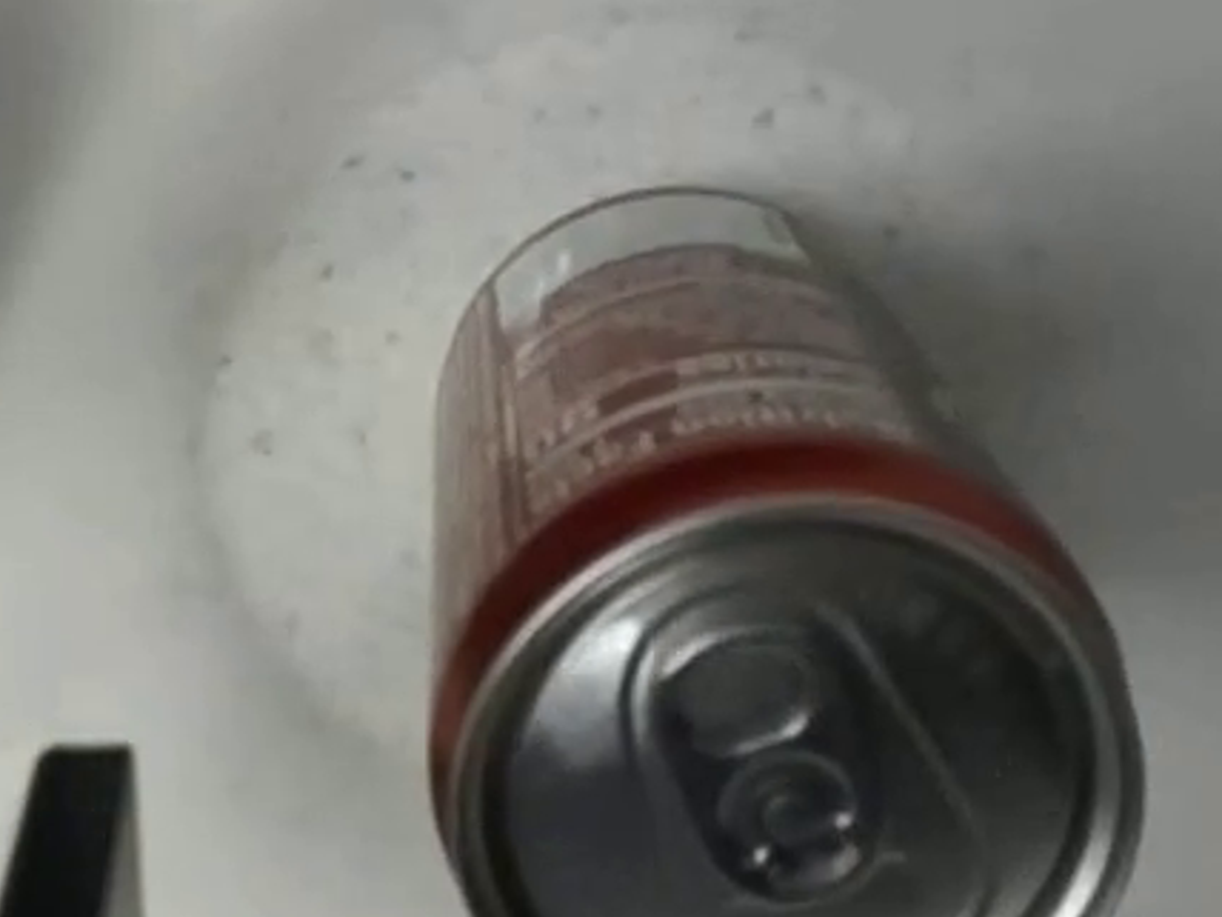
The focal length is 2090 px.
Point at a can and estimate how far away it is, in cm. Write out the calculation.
Location: (778, 687)
Edges: (452, 861), (996, 467)
Apparent size = sqrt((996 - 452)^2 + (861 - 467)^2) = 672 px
Physical size: about 5.0 cm
Depth = focal length * physical size / apparent size = 2090 * 5.0 / 672 = 15.6 cm
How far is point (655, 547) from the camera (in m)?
0.155
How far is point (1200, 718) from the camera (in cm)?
26.1
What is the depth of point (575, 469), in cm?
16.5
